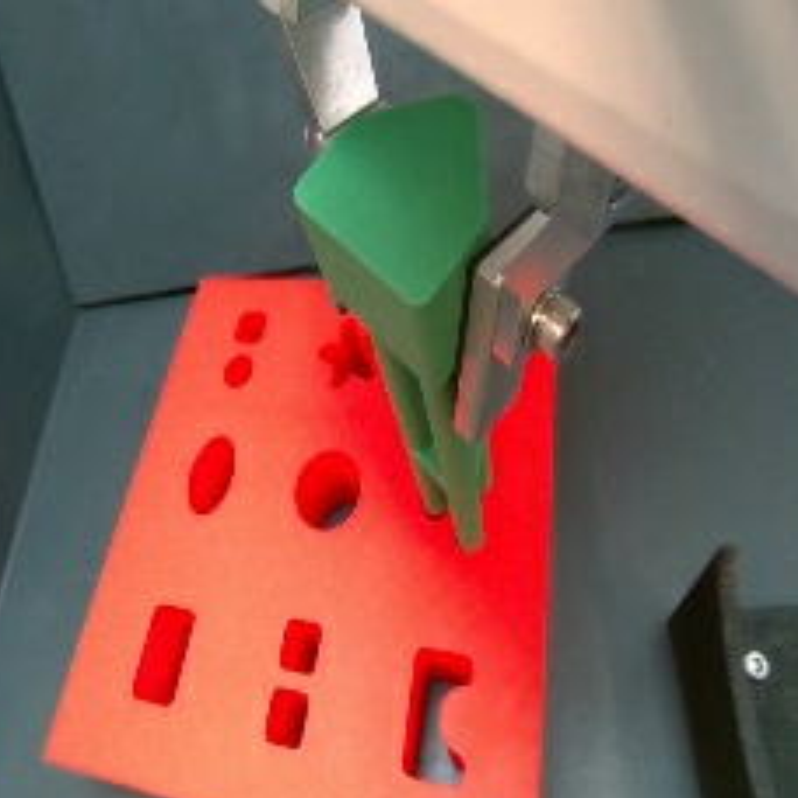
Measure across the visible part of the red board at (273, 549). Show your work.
Real span ≈ 22.8 cm
Edge pixels: (126, 504), (544, 634)
Span in pixels = √((544 - 126)² + (634 - 504)²) = 438 px
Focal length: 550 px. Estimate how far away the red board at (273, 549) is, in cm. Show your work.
Depth = focal length · real span / span in pixels = 550 · 22.8 / 438 = 28.6 cm
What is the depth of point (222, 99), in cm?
39.0
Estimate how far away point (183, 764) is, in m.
0.248
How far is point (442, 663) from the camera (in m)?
0.260
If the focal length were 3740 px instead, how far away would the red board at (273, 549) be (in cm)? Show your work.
Depth = focal length · real span / span in pixels = 3740 · 22.8 / 438 = 194.7 cm
